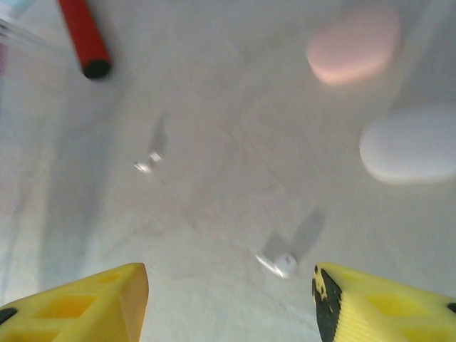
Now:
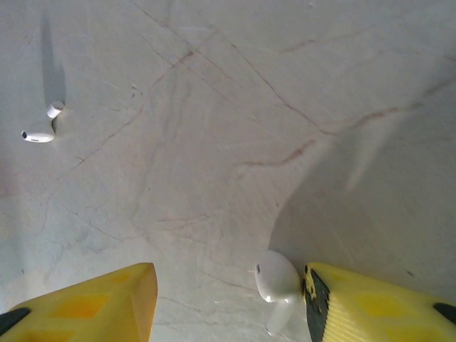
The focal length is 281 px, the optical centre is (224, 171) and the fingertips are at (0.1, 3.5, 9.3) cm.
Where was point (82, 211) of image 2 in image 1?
[153, 211]
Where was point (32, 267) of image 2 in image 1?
[94, 249]
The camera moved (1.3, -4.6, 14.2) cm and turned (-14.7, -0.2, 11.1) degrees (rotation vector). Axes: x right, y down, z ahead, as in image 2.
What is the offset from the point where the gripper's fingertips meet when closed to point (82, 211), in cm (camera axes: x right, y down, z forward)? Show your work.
Match in image 1: (153, 211)
Lens distortion: small
With the camera's turn undone = (153, 211) rotated by (14.7, 0.2, -11.1) degrees = (157, 152)
Shift in x = 157 - 82 = 75 px
Pixels from centre = 157 - 224 = -67 px
Depth = (focal length · move right - pixels from centre · move ahead) / shift = (281 · 1.3 - (-67) · 14.2) / 75 = (365.3 - (-951.4)) / 75 = 1316.7 / 75 = 17.6 cm
Right of the camera = (x - centre x) · depth / focal length = (82 - 224) · 17.6 / 281 = -8.9 cm
Down from the camera = (y - centre y) · depth / focal length = (211 - 171) · 17.6 / 281 = 2.5 cm
From the fingertips = (right, down, depth) - fingertips = (-8.9, 2.5, 17.6) - (0.1, 3.5, 9.3) = (-9.0, -1.0, 8.3) cm
Would the fingertips close on that exact spot? no
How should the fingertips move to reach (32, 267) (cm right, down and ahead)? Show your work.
Match in image 1: (94, 249)
Lens distortion: small
With the camera's turn undone = (94, 249) rotated by (14.7, 0.2, -11.1) degrees = (111, 197)
Shift in x = 111 - 32 = 79 px
Pixels from centre = 111 - 224 = -113 px
Depth = (focal length · move right - pixels from centre · move ahead) / shift = (281 · 1.3 - (-113) · 14.2) / 79 = (365.3 - (-1604.6)) / 79 = 1969.9 / 79 = 24.9 cm
Right of the camera ≈ -17.3 cm
Down from the camera ≈ 8.6 cm
From the fingertips = (right, down, depth) - fingertips = (-17.3, 8.6, 24.9) - (0.1, 3.5, 9.3) = (-17.4, 5.1, 15.6) cm
Would the fingertips close on that exact spot? no
